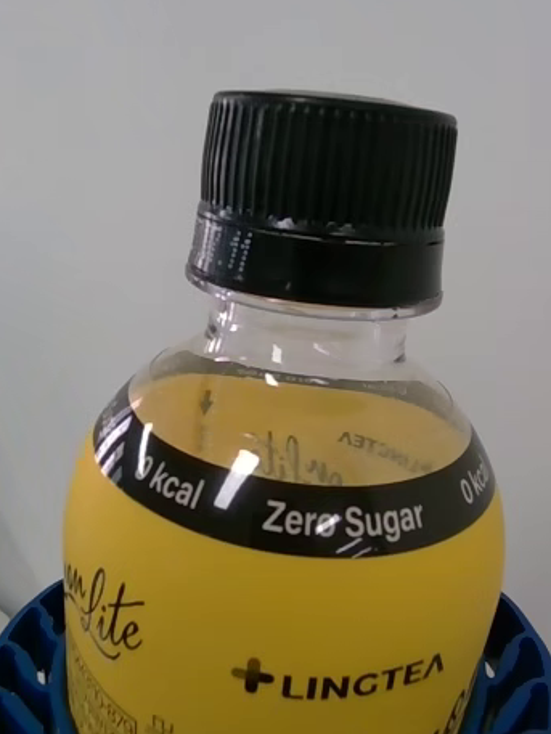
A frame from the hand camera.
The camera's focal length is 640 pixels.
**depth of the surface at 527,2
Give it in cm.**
Its depth is about 23.6 cm.

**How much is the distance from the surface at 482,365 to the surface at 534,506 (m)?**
Best guess: 0.068 m.

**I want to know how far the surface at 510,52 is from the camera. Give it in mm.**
Its depth is about 245 mm.

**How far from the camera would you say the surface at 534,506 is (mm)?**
287 mm, roughly.

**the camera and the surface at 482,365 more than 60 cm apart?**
No.

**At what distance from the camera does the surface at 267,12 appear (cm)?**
About 30.4 cm from the camera.

